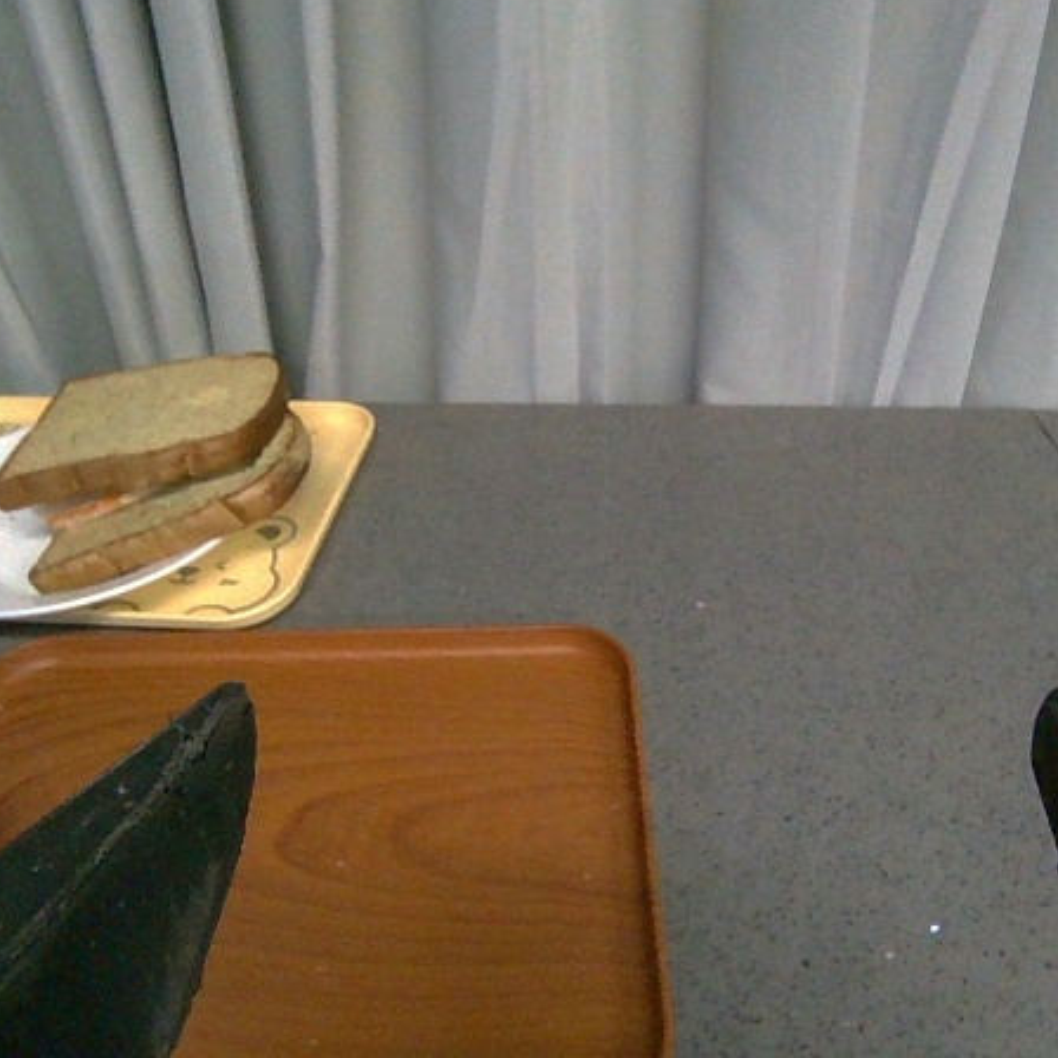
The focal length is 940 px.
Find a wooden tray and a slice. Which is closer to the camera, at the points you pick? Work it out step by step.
Wooden tray: at (442, 893), depth ~ 34.9 cm
Slice: at (171, 421), depth ~ 48.9 cm
Compare the depths: 34.9 < 48.9
Answer: wooden tray
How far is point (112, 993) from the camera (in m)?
0.074
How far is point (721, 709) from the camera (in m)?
0.426
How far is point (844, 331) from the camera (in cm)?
62.3
